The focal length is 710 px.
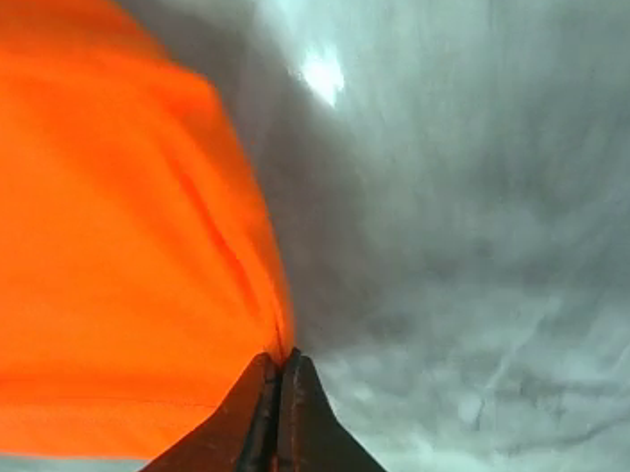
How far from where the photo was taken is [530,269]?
15.4 centimetres

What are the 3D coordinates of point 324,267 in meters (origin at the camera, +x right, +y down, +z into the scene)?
(0.002, 0.008, 0.165)

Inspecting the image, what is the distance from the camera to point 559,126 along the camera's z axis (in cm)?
13.7

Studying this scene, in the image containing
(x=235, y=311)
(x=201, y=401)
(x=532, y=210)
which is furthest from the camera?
(x=201, y=401)

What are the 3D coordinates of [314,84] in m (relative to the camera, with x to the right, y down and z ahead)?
(0.000, -0.030, 0.143)

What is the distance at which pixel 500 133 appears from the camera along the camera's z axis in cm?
14.0

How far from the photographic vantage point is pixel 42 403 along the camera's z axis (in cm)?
20.2

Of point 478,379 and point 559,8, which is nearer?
point 559,8

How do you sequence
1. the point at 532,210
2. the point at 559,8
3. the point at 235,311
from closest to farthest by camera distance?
the point at 559,8 < the point at 532,210 < the point at 235,311

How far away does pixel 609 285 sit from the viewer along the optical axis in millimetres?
152

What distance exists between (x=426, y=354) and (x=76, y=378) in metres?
0.099

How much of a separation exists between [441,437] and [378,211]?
7.1cm

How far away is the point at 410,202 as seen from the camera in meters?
0.152

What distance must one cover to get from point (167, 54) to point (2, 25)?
3.2 cm

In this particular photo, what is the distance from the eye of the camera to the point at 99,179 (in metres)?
0.158

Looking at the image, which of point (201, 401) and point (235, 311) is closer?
point (235, 311)

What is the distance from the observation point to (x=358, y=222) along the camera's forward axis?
15.7 centimetres

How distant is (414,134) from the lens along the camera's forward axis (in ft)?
0.471

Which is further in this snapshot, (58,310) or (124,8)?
(58,310)

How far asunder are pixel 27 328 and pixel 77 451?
0.163 ft

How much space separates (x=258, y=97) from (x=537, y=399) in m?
0.100

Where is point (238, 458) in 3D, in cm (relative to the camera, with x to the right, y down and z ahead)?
(-1.0, 2.9, 8.9)
